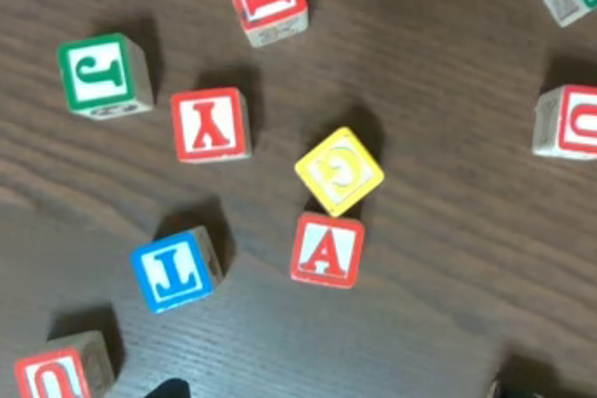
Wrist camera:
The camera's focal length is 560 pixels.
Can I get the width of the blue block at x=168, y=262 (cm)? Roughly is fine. Looks like 3 cm.
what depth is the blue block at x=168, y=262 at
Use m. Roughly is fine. Looks like 0.25 m.
